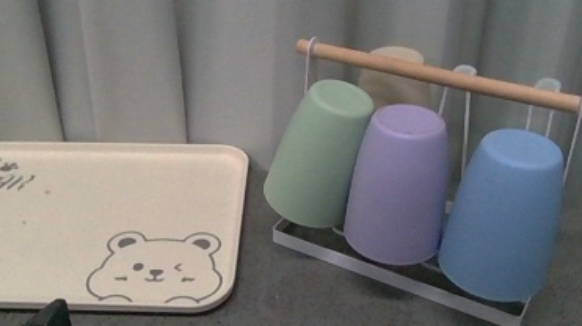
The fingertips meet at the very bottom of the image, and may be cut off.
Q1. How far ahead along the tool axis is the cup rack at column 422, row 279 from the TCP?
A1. Looking down the gripper's axis, the fingertips are behind the cup rack at column 422, row 279 by 32.9 cm.

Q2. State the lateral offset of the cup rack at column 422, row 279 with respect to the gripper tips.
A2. Centering the tool tip on the cup rack at column 422, row 279 calls for a sideways translation of 12.2 cm to the right.

